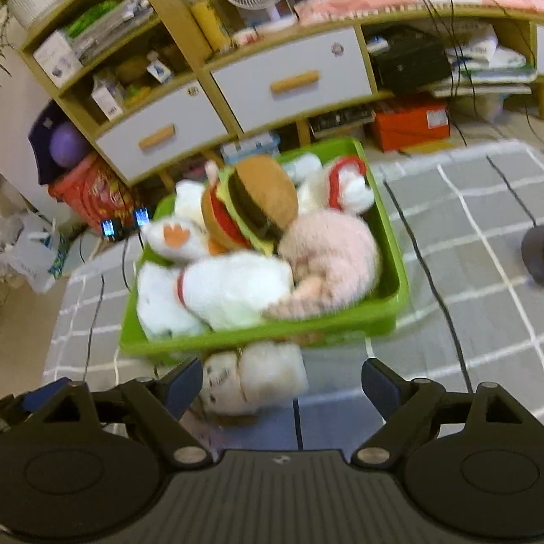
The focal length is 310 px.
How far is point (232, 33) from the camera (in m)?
0.68
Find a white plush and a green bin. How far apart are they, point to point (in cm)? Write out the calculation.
White plush: at (256, 377), depth ~ 21.6 cm
Green bin: at (278, 331), depth ~ 21.3 cm
Offset across the image ~ 3.7 cm
Depth offset = 21.6 - 21.3 = 0.3 cm
Distance = sqrt(offset across the image**2 + depth offset**2) = sqrt(3.7**2 + 0.3**2) = 3.7 cm
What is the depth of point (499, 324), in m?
0.21
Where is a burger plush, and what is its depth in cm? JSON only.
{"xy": [253, 201], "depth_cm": 22.6}
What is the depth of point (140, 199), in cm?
108.6
